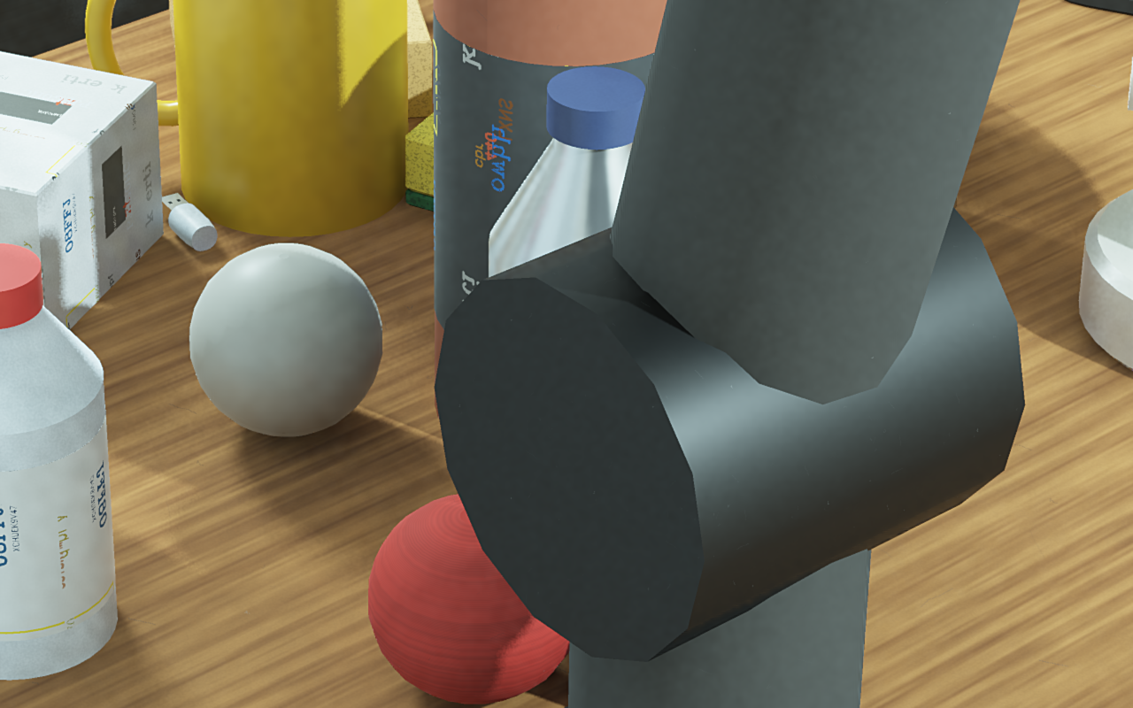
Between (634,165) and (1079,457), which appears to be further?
(1079,457)

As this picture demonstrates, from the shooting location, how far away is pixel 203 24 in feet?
4.411

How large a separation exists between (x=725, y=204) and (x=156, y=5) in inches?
43.10

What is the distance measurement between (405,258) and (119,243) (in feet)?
0.353

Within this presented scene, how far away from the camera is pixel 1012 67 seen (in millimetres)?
1510

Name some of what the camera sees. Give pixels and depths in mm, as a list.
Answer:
- plug (188, 222): 1364 mm

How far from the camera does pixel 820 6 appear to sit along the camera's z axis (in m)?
0.821

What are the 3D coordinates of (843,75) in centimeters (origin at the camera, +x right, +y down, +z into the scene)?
(6.4, -6.4, 83.1)

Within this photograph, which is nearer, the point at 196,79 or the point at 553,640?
the point at 553,640

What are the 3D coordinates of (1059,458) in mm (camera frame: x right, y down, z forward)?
(171, 36, 1254)

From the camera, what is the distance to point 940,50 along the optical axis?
831 mm

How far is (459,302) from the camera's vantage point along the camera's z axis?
1228 mm

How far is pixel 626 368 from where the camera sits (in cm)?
88.6

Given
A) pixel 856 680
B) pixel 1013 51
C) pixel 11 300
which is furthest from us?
pixel 1013 51

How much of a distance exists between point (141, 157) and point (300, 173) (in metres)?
0.061

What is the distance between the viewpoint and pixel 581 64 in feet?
3.813

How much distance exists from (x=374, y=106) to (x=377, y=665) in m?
0.293

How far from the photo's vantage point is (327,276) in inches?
48.37
